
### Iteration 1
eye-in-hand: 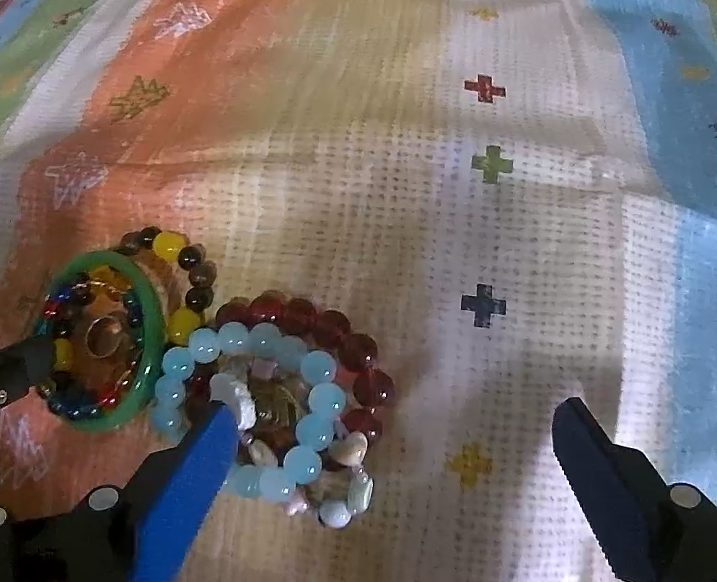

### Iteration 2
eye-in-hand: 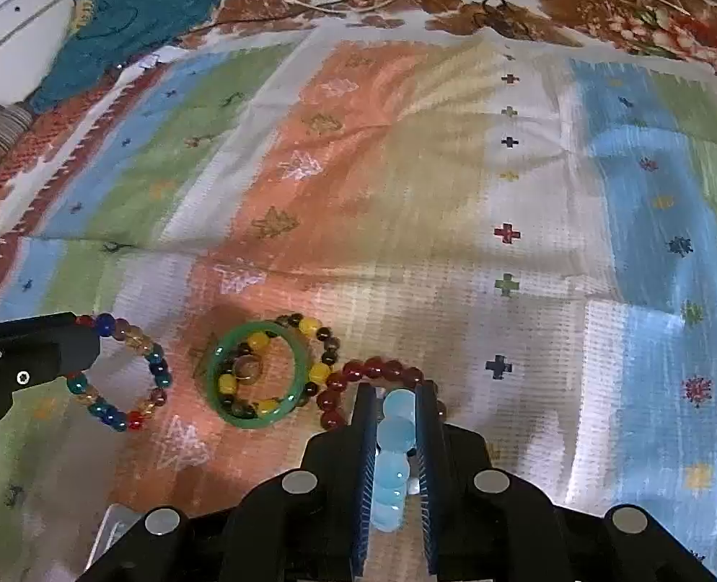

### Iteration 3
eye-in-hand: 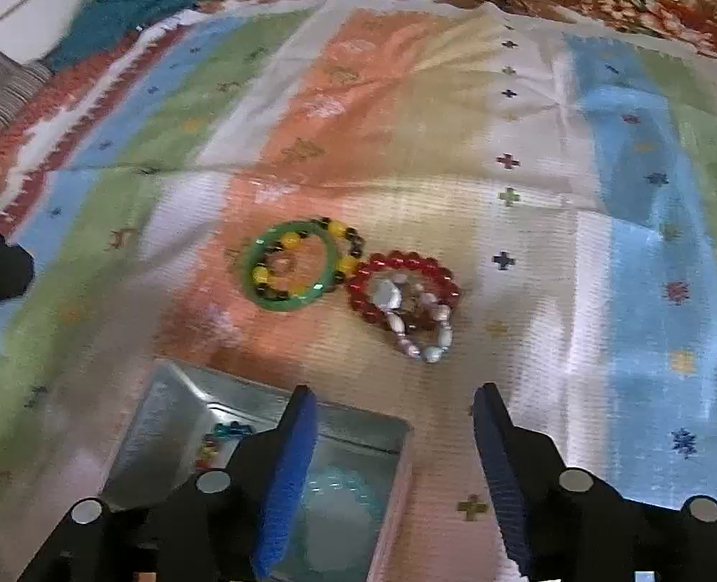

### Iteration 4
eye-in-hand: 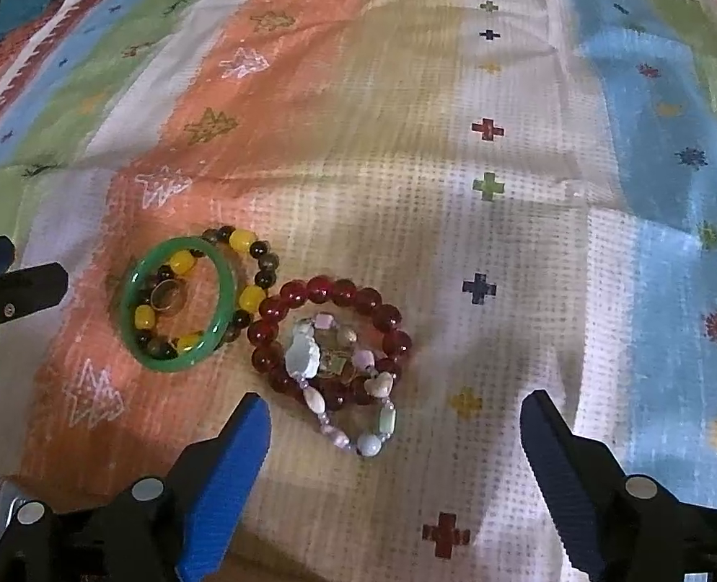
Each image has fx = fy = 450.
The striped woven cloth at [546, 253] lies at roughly 20 centimeters from the camera.
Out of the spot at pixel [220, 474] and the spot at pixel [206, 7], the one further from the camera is the spot at pixel [206, 7].
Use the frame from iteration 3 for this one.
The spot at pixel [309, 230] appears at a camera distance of 34 centimeters.
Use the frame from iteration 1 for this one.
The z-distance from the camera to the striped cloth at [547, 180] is 16 centimeters.
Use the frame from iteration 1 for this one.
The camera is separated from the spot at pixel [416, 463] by 14 centimeters.
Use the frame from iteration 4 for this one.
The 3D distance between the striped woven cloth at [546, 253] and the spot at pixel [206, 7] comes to 40 centimeters.
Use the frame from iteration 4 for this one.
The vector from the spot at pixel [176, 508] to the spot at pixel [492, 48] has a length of 34 centimeters.
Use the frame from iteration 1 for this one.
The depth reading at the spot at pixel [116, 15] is 25 centimeters.
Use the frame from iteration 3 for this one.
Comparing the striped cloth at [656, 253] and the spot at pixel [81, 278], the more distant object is the spot at pixel [81, 278].
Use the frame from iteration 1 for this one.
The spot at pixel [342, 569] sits 13 centimeters from the camera.
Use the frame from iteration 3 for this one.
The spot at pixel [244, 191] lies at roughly 36 centimeters from the camera.
